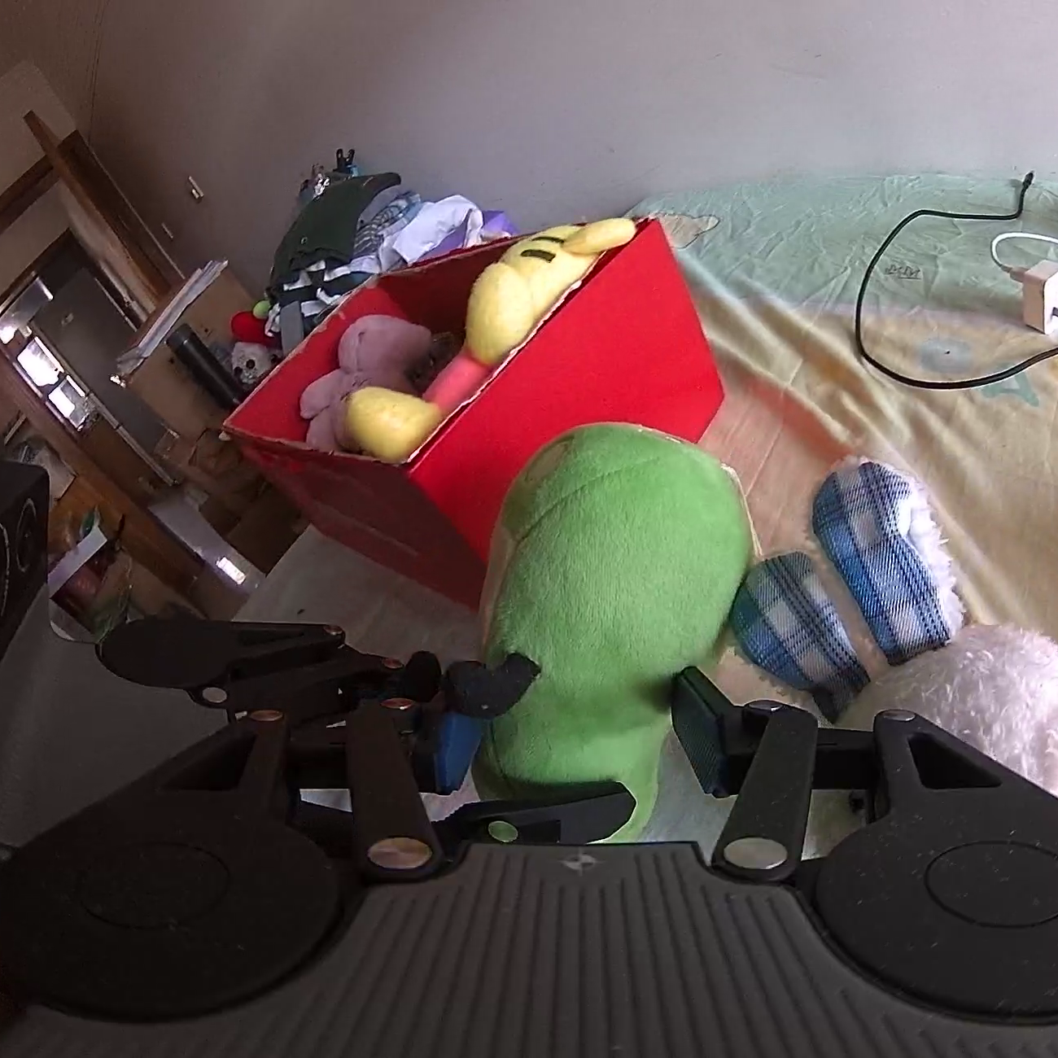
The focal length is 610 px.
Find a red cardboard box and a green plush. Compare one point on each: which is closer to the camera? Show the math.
Red cardboard box: pixel (625, 351), depth ≈ 29.3 cm
Green plush: pixel (620, 545), depth ≈ 13.3 cm
Depths: 13.3 < 29.3
Closer to the camera: green plush
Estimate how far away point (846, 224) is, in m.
0.47
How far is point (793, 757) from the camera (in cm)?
7.9
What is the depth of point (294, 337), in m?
0.81
